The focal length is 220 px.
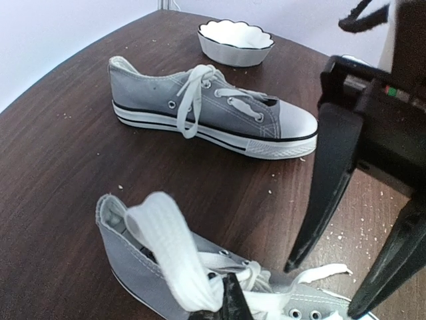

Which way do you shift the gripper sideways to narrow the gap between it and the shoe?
left
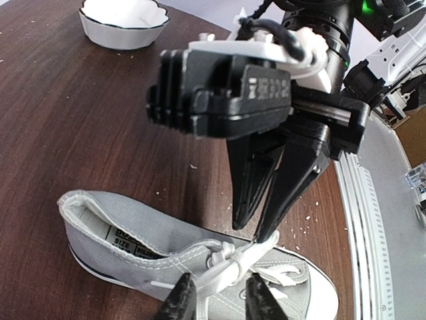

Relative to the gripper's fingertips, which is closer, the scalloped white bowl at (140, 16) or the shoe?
shoe
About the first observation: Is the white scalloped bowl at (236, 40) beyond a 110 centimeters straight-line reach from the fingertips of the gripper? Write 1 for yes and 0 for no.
0
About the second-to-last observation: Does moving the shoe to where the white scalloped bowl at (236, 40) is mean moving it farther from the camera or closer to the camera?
farther
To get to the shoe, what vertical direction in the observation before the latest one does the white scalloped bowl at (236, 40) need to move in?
down
